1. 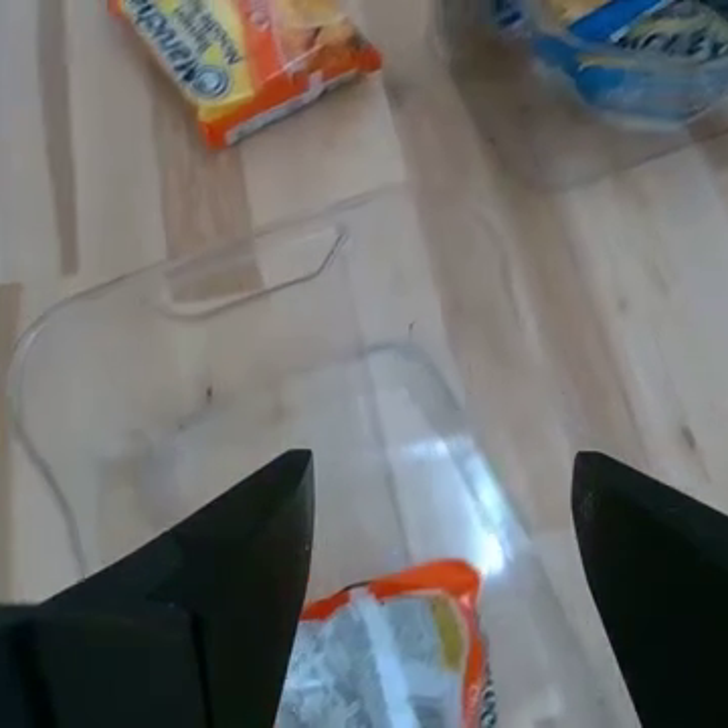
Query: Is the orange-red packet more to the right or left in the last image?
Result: left
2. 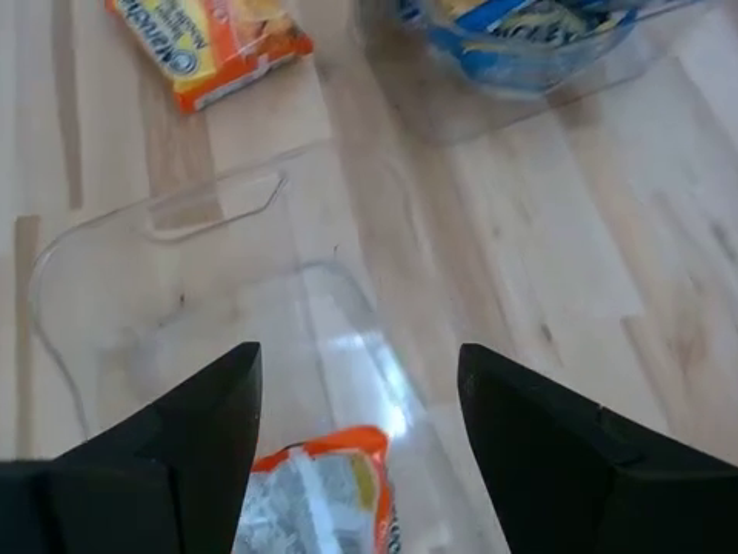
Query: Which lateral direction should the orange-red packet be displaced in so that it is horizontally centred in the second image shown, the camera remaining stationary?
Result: right
